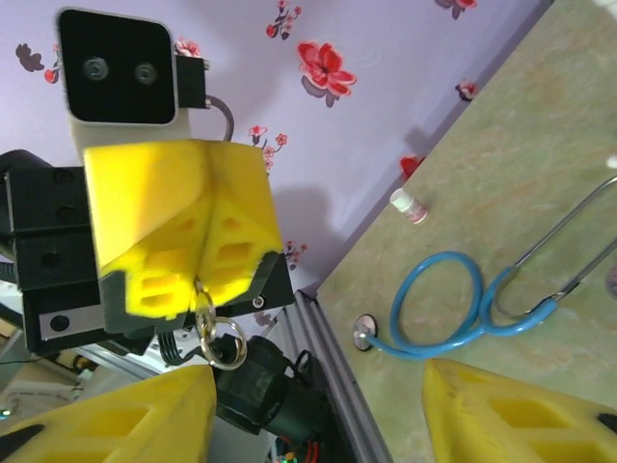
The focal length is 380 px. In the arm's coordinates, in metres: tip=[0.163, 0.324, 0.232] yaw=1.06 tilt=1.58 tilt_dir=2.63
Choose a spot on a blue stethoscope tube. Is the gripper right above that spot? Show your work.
Blue stethoscope tube: at (478, 323)
Spot straight below the gripper: below the picture
Offset right in the picture ~ -0.010 m
Offset up in the picture ~ 0.209 m
Picture right, in the arm's axes = (cos(yaw), sin(yaw)) = (cos(1.06), sin(1.06)) = (0.489, 0.872)
Picture up, in the arm's axes = (-sin(yaw), cos(yaw)) = (-0.872, 0.489)
Move = offset right * picture right + offset up * picture up = -0.010 * (0.489, 0.872) + 0.209 * (-0.872, 0.489) = (-0.187, 0.093) m
Goal = tip + move = (0.163, 0.324) + (-0.187, 0.093) = (-0.024, 0.417) m
Distance to move = sqrt((-0.187)**2 + 0.093**2) = 0.209 m
Lined up (within 0.02 m)? 0.209 >= 0.02, so no
